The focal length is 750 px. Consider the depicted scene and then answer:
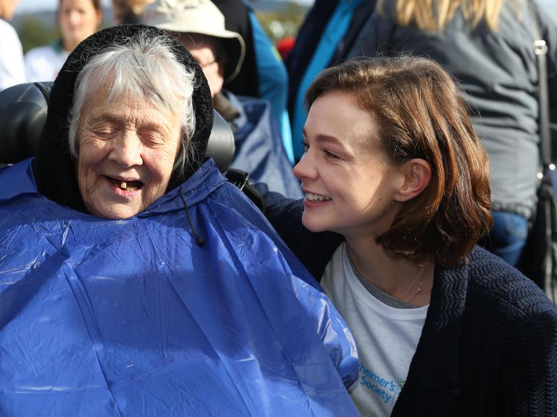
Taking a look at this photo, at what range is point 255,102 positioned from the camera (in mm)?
3932

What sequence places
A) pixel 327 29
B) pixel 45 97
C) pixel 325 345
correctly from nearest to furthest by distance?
1. pixel 325 345
2. pixel 45 97
3. pixel 327 29

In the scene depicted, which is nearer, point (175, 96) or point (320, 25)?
point (175, 96)

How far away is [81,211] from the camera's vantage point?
2.42 m

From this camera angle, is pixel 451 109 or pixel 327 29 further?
pixel 327 29

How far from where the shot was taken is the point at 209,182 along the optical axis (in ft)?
7.91

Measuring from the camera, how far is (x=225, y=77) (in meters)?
3.73

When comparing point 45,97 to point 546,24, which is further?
point 546,24

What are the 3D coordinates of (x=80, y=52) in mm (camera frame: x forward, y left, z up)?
(2309, 609, 479)

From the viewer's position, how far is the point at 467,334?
2.07m

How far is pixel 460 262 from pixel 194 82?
1.00m

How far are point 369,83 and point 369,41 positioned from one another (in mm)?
1267

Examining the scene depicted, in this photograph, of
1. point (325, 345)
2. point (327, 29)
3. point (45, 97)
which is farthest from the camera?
point (327, 29)

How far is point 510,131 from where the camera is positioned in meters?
3.27

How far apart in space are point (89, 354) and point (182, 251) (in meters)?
0.46

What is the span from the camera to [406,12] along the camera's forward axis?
10.5ft

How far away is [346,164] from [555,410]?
2.84 feet

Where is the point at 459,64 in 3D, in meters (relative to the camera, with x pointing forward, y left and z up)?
(3.15, -0.75, 0.60)

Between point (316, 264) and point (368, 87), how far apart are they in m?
0.61

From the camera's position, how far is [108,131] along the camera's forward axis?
2275mm

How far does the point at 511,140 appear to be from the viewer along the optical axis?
10.7 feet

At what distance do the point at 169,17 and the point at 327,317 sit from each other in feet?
6.22

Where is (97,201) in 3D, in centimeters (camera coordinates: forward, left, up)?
(231, 56, 2)
